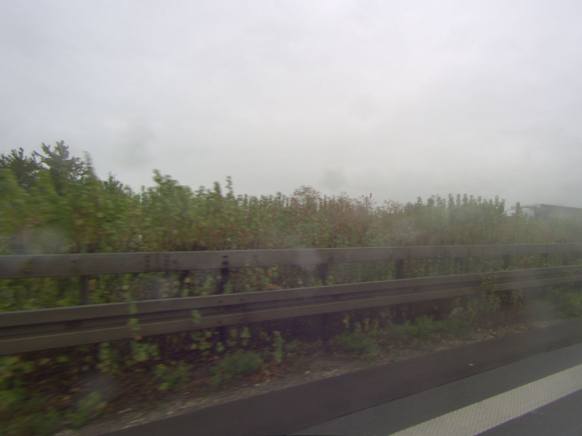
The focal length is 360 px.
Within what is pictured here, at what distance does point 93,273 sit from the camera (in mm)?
3276

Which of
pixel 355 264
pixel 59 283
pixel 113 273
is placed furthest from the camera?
pixel 355 264

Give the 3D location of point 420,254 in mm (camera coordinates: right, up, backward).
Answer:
(1925, -516, -5249)

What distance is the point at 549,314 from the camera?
19.7 ft

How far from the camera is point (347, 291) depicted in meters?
4.28

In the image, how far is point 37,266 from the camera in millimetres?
3114

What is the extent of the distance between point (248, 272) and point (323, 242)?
3.94 ft

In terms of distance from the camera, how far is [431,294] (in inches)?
194

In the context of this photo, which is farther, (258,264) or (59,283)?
(258,264)

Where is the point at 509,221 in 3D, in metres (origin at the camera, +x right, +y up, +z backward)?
(4.05, -0.06, -6.47)

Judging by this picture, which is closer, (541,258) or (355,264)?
(355,264)

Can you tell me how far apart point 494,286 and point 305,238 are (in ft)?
10.2

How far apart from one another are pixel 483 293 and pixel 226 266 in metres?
3.94

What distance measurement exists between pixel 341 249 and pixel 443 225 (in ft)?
6.79

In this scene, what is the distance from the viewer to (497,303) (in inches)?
209

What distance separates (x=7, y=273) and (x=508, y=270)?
6584mm

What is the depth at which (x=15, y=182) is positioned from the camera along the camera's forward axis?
29.5 m

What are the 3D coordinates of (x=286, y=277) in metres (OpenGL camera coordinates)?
(-0.05, -0.71, -4.38)

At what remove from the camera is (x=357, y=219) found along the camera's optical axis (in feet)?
17.6

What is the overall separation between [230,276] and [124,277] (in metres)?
1.07

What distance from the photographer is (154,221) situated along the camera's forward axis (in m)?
3.80

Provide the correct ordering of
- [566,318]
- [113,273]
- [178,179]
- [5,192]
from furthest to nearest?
[5,192], [566,318], [178,179], [113,273]

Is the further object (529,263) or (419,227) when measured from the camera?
(529,263)
